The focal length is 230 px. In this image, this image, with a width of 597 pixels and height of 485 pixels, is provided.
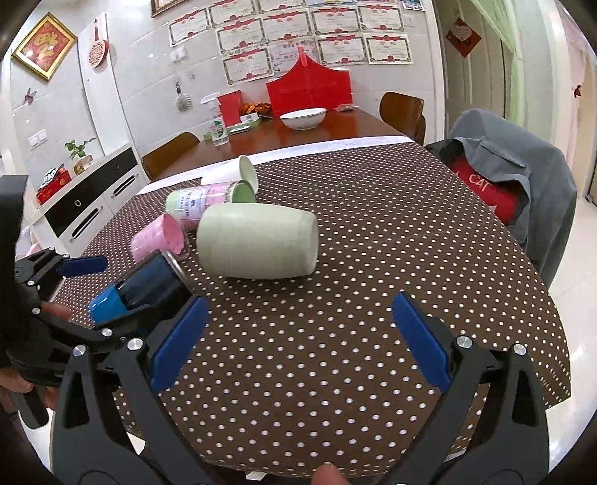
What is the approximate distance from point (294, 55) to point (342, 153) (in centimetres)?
97.0

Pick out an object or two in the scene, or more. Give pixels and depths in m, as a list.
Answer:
- table (373,261): 0.231 m
- pink cup (159,239): 0.250 m

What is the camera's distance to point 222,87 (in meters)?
1.119

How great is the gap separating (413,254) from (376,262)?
0.144ft

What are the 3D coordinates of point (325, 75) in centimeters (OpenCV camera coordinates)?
(12.0, -74.7, 92.4)

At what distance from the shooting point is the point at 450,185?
314mm

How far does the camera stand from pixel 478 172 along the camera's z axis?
485 millimetres

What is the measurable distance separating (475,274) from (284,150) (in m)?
0.524

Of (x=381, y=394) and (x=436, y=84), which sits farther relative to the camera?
(x=436, y=84)

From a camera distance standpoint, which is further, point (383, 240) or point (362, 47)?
point (362, 47)

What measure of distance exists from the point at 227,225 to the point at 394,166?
33.5 cm

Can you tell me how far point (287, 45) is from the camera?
38.48 inches

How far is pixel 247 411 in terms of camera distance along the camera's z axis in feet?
0.426

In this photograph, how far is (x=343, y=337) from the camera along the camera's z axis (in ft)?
0.563

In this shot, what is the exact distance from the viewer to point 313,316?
0.635 feet

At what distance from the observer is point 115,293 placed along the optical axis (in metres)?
0.159

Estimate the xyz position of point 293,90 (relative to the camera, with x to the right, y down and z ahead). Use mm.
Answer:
(-31, -686, 982)

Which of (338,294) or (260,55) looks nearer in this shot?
(338,294)
